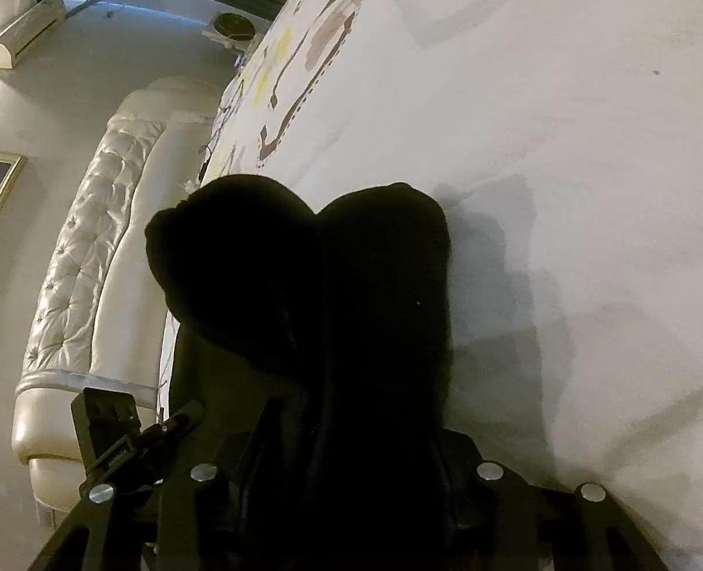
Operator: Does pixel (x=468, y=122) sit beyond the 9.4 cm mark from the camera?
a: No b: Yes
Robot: b
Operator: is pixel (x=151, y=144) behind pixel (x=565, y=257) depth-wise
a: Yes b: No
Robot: a
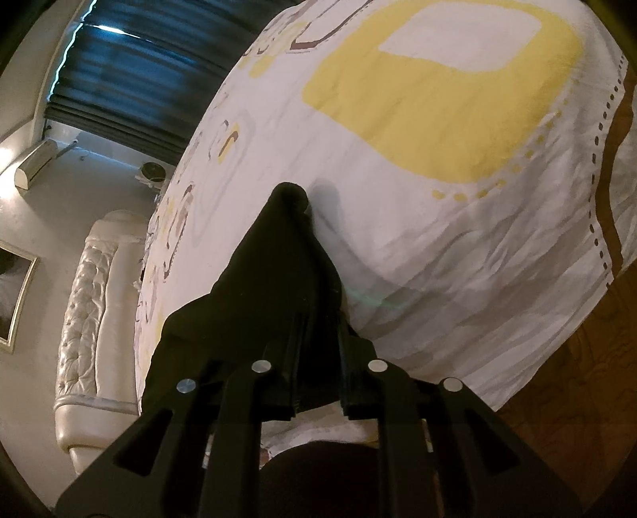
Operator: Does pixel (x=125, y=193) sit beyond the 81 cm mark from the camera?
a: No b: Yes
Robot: b
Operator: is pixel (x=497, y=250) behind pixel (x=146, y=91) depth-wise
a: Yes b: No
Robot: b
